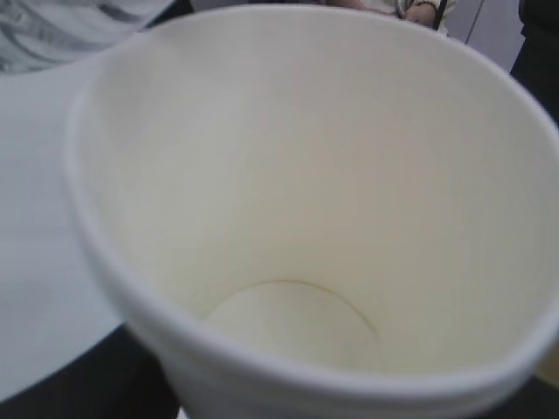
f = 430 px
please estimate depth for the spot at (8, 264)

Somewhere near 282 millimeters.

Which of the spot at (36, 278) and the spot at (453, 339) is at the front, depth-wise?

Should be the spot at (453, 339).

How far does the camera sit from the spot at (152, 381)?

About 77 millimeters from the camera.

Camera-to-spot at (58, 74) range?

Roughly 489 millimeters from the viewpoint.

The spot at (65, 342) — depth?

Roughly 246 millimeters from the viewpoint.

